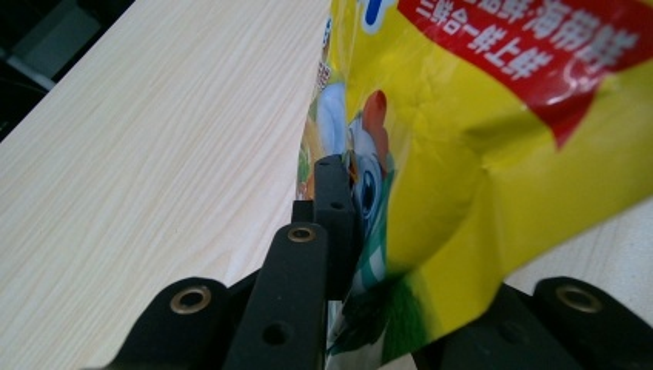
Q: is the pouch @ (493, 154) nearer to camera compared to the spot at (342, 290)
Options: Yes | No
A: Yes
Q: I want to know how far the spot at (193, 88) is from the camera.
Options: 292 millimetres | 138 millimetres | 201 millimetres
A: 292 millimetres
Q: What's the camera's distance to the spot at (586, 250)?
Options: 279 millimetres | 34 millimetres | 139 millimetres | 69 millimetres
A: 139 millimetres
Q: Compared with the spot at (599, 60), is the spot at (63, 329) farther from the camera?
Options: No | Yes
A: Yes
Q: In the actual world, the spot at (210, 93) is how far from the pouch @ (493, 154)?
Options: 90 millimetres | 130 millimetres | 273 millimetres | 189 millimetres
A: 273 millimetres
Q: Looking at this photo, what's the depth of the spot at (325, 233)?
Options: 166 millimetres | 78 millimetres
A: 78 millimetres
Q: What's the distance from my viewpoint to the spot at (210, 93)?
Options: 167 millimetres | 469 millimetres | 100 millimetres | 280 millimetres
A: 280 millimetres
